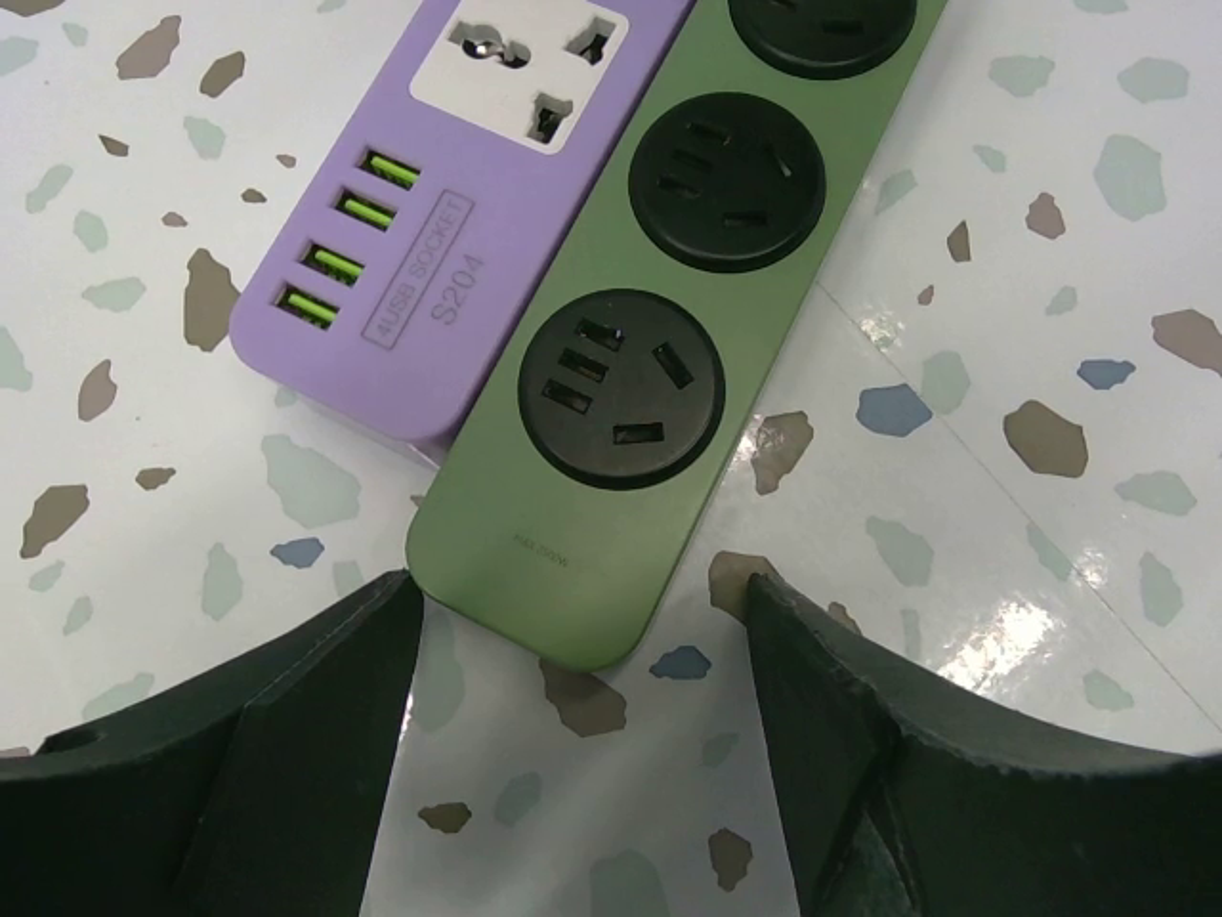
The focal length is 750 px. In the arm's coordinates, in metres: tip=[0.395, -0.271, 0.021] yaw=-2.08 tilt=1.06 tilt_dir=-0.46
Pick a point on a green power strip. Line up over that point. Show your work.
Green power strip: pixel (554, 526)
Where the gripper would land: (582, 587)
Gap right in the image ≈ -0.002 m
Gap up in the image ≈ 0.009 m
Image right, in the arm's axes = (cos(yaw), sin(yaw)) = (cos(-2.08), sin(-2.08)) = (-0.487, -0.873)
Image up, in the arm's axes = (-sin(yaw), cos(yaw)) = (0.873, -0.487)
Move = gap right × image right + gap up × image up = -0.002 × (-0.487, -0.873) + 0.009 × (0.873, -0.487) = (0.009, -0.003) m
New position = tip + move = (0.395, -0.271) + (0.009, -0.003) = (0.404, -0.274) m
Distance to move = √(0.009² + (-0.003)²) = 0.009 m
Lined up before the move (within 0.02 m)? 0.009 < 0.02, so yes
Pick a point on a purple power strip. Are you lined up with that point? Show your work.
Purple power strip: pixel (413, 342)
Where the gripper would land: (582, 587)
Gap right in the image ≈ -0.028 m
Gap up in the image ≈ 0.043 m
Image right, in the arm's axes = (cos(yaw), sin(yaw)) = (cos(-2.08), sin(-2.08)) = (-0.487, -0.873)
Image up, in the arm's axes = (-sin(yaw), cos(yaw)) = (0.873, -0.487)
Move = gap right × image right + gap up × image up = -0.028 × (-0.487, -0.873) + 0.043 × (0.873, -0.487) = (0.051, 0.004) m
New position = tip + move = (0.395, -0.271) + (0.051, 0.004) = (0.446, -0.267) m
Distance to move = √(0.051² + 0.004²) = 0.051 m
Lined up (within 0.02 m)? 0.051 ≥ 0.02, so no
